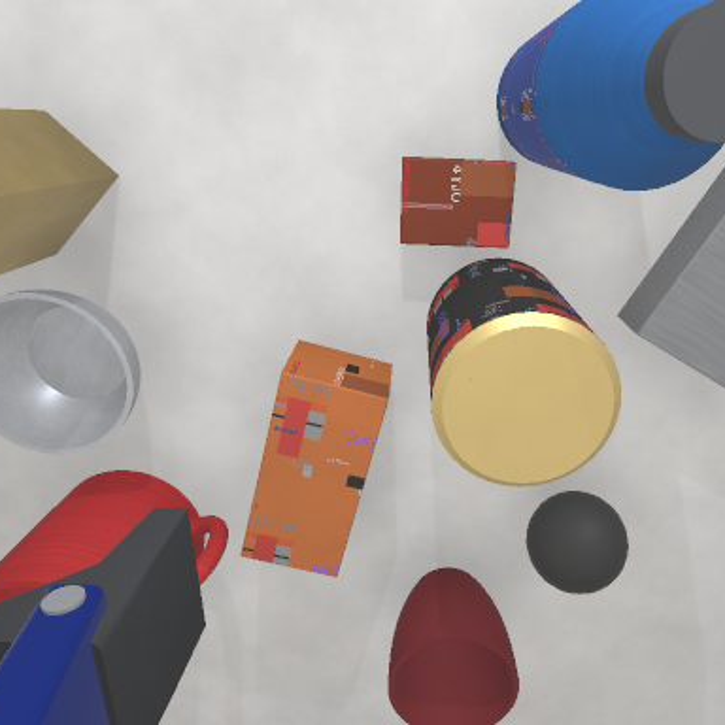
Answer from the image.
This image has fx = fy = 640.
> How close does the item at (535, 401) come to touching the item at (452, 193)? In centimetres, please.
0.7 centimeters
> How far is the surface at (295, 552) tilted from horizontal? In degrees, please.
0 degrees
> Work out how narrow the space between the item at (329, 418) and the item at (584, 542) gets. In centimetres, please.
9.9 centimeters
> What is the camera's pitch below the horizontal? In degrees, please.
69 degrees
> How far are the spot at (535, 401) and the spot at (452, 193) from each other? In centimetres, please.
11.9 centimeters
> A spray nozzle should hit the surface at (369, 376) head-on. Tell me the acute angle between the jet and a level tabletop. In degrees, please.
0 degrees
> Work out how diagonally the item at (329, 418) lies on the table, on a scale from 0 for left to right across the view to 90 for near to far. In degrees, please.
76 degrees
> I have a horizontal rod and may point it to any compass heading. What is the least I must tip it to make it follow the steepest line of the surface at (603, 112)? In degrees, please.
63 degrees
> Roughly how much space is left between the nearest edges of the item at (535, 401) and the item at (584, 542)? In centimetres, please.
6.5 centimeters
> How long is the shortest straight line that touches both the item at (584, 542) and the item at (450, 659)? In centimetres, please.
3.3 centimeters
